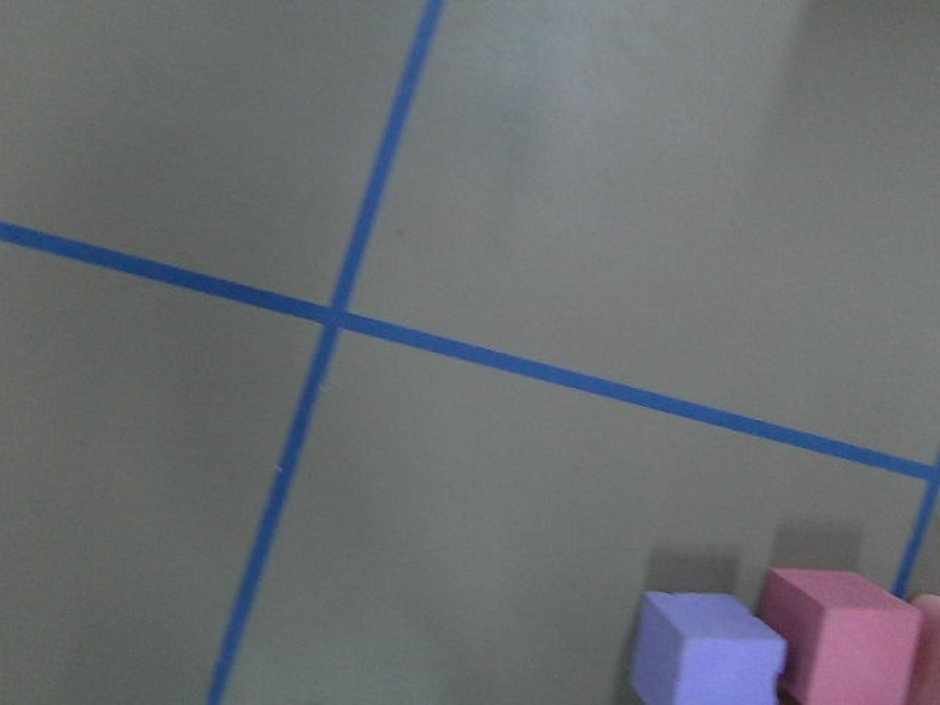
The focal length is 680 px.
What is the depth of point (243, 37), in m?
0.37
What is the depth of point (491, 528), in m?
0.39
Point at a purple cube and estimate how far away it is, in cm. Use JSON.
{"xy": [707, 652], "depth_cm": 39.5}
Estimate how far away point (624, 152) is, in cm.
39.6
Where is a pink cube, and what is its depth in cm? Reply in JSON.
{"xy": [849, 632], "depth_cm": 40.4}
